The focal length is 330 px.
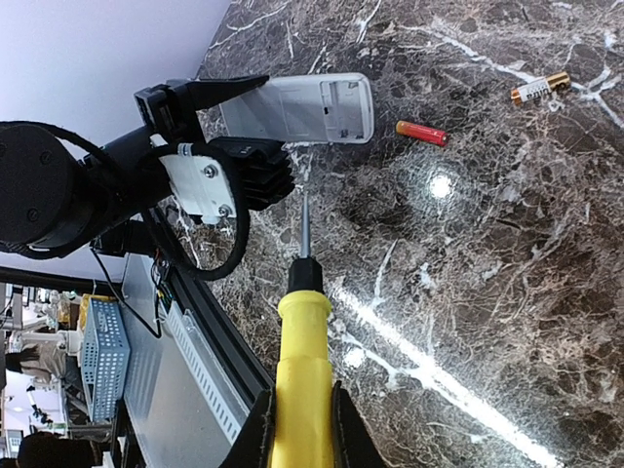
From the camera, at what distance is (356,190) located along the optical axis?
276mm

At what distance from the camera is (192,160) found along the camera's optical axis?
0.167 meters

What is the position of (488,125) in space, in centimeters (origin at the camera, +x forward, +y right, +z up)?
(19.6, 12.7, 7.5)

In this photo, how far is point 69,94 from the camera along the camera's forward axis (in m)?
0.546

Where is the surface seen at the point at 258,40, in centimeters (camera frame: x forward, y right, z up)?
(46.4, -6.9, 30.6)

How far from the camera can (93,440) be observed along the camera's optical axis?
1.937m

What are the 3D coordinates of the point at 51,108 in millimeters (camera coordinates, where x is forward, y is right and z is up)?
(534, -533, 267)

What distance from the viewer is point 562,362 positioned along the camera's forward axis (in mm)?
141

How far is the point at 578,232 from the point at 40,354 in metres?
3.266

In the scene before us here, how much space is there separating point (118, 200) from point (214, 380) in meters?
0.281

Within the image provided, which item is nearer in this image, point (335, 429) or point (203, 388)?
point (335, 429)

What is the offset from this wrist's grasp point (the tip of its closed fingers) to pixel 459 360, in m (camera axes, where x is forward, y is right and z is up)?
(0.095, 0.100, -0.029)

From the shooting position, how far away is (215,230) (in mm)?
444

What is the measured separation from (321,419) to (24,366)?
329.1 centimetres

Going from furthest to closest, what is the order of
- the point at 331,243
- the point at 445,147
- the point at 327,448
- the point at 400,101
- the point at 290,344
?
the point at 331,243, the point at 400,101, the point at 445,147, the point at 290,344, the point at 327,448

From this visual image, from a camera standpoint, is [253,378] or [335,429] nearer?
[335,429]

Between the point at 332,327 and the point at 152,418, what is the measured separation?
0.497 meters

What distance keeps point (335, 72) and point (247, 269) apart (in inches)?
9.28

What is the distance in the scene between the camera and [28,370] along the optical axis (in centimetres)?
206.2

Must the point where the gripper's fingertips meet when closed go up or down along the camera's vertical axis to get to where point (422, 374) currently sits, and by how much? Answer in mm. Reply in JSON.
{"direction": "down", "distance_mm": 44}

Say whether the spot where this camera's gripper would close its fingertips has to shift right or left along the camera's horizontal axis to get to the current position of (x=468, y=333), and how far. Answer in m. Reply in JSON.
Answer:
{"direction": "right", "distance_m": 0.104}

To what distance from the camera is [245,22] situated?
0.520 meters

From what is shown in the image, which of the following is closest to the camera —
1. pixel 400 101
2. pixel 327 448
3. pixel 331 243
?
pixel 327 448

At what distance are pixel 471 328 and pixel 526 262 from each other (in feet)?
0.176

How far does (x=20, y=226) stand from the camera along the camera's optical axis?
113 mm

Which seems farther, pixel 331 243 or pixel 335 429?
pixel 331 243

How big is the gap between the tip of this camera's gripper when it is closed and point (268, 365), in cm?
24.4
